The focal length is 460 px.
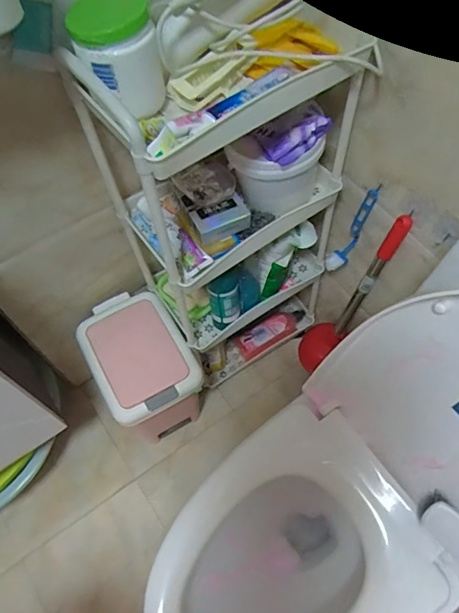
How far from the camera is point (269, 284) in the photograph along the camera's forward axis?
103.0cm

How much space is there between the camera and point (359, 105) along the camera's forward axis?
0.734m

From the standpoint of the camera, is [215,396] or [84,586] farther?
[215,396]

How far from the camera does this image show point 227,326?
1002mm

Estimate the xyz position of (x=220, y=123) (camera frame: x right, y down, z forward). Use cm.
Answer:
(-1.1, -21.3, 53.9)

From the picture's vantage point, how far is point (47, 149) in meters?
0.685

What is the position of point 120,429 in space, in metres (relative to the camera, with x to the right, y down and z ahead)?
(-0.283, 0.319, 1.203)

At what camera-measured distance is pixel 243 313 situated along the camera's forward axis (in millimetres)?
1012

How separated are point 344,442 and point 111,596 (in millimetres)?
674

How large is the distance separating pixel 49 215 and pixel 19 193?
0.229 ft

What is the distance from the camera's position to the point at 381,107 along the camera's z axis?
27.70 inches

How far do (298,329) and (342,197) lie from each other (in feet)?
1.542

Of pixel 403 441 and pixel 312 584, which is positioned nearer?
pixel 403 441

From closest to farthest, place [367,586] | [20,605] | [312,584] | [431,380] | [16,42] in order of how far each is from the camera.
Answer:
[16,42]
[431,380]
[367,586]
[312,584]
[20,605]

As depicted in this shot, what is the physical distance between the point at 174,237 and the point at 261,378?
1.910 ft

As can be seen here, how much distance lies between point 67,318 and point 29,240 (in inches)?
11.03

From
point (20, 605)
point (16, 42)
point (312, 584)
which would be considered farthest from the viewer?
point (20, 605)

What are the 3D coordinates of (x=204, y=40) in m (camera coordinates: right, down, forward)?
(-0.032, -0.338, 0.589)

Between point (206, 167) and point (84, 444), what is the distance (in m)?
0.779

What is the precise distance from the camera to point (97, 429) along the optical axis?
1.205 m

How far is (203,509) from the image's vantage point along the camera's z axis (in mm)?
744

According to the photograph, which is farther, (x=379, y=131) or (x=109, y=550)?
(x=109, y=550)

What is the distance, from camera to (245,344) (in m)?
1.232
